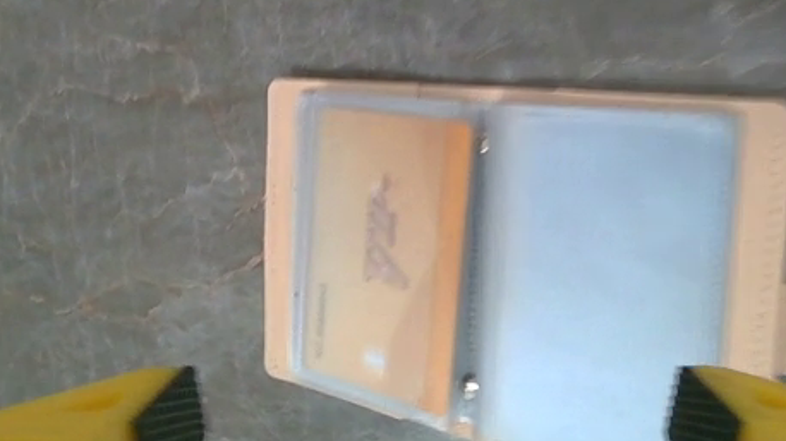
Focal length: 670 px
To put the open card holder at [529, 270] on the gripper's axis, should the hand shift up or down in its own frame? Down
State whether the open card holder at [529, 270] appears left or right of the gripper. Right
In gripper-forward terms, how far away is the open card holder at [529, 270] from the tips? 0.079 meters
